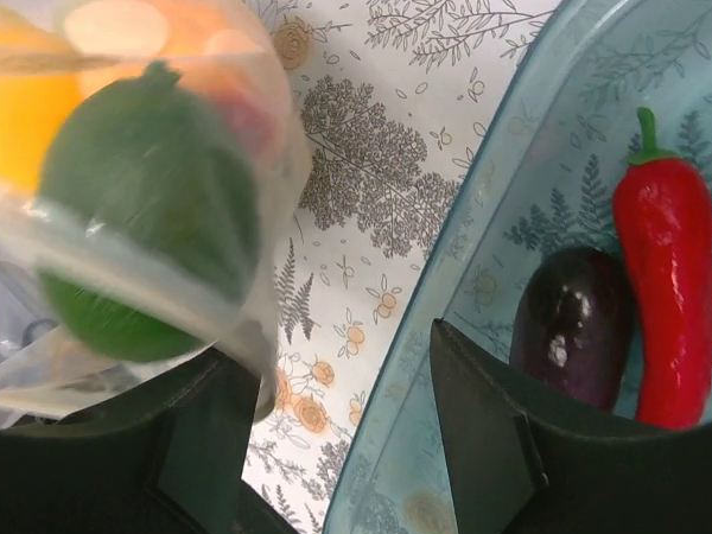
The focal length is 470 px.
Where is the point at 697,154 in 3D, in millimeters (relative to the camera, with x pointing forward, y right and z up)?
(184, 135, 44)

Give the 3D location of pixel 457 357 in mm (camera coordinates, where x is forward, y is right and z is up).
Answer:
(111, 24, -22)

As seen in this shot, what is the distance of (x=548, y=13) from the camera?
0.664 feet

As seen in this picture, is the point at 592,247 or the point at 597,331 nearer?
the point at 597,331

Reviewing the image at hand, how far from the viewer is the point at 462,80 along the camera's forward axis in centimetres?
22.9

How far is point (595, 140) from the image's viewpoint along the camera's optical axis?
0.203 meters

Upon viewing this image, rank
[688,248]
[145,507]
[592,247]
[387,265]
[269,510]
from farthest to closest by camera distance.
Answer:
[269,510]
[387,265]
[592,247]
[688,248]
[145,507]

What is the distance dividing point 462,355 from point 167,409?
6.5 centimetres

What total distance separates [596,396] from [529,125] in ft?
0.403

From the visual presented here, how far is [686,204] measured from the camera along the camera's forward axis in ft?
0.541

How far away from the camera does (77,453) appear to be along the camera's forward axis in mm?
49

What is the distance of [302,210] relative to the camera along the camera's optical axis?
30.4 cm

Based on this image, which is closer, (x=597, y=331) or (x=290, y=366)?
(x=597, y=331)

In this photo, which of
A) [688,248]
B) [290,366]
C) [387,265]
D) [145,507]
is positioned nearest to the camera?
[145,507]

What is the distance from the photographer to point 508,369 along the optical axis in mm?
99

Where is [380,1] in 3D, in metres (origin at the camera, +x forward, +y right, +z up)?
(0.244, 0.013, 0.139)

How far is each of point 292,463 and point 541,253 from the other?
25.4 centimetres

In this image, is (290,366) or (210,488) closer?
(210,488)

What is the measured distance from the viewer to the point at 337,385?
0.319 meters

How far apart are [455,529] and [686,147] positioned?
9.72 inches

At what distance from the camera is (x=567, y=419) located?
0.073 metres

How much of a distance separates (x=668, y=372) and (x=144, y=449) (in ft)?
0.606

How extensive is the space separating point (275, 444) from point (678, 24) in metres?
0.356
